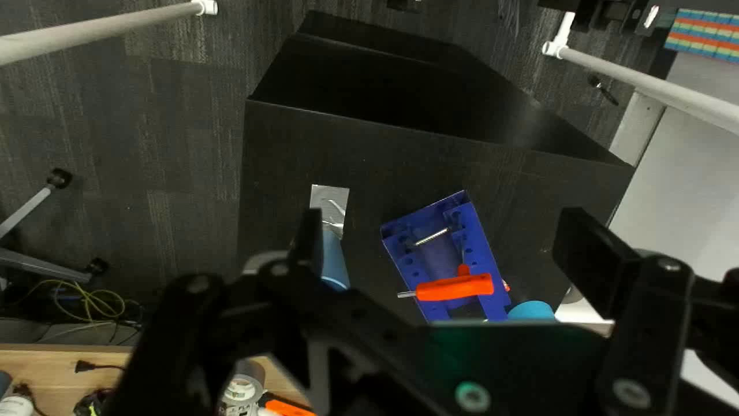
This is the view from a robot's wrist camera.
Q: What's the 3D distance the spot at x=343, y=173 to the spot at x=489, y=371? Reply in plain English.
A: Looks like 0.489m.
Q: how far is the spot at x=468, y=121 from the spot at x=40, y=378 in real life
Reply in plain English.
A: About 1.231m, straight-line.
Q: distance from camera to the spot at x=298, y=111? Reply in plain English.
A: Around 0.506m.
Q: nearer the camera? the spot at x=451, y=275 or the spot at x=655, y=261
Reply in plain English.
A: The spot at x=655, y=261, it seems.
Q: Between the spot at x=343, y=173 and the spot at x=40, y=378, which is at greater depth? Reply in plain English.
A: It's the spot at x=40, y=378.
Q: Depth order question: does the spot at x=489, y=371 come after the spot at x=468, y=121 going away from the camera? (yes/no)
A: No
